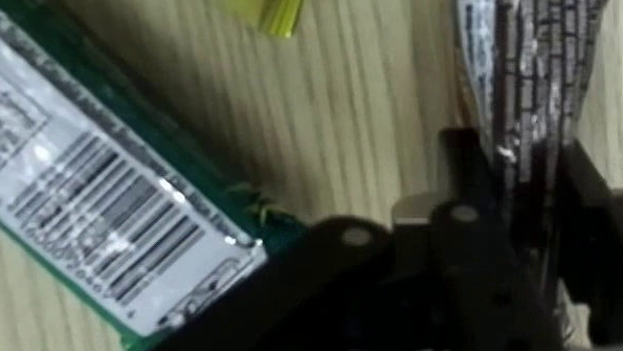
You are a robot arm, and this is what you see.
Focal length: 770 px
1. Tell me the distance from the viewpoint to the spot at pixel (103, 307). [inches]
Approx. 6.5 in.
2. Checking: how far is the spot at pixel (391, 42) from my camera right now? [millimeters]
Approx. 168 mm.
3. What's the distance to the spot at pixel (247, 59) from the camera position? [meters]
Approx. 0.170 m.
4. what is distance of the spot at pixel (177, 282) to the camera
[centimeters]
Approx. 16.2 cm.
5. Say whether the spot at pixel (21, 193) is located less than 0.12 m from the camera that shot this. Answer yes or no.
No.
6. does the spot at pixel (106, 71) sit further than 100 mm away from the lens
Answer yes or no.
Yes.
